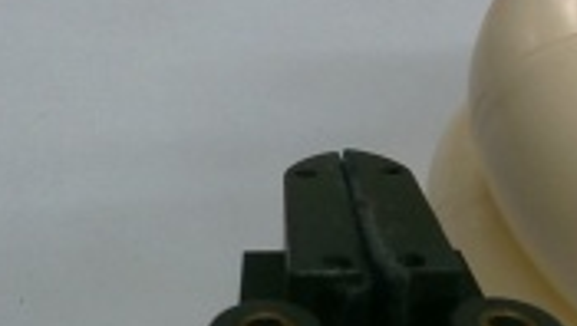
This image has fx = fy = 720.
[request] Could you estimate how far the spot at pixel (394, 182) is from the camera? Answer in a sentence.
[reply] From the look of it, the spot at pixel (394, 182) is 3.9 in from the camera.
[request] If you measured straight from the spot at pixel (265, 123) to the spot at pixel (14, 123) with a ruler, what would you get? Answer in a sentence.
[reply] The vector from the spot at pixel (265, 123) to the spot at pixel (14, 123) has a length of 2.9 in.
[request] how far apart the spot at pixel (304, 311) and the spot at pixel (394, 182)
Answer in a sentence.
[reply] The actual distance between the spot at pixel (304, 311) and the spot at pixel (394, 182) is close to 1.2 in.
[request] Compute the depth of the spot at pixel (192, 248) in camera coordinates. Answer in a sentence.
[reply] Relative to the camera, the spot at pixel (192, 248) sits at a depth of 7.4 in.
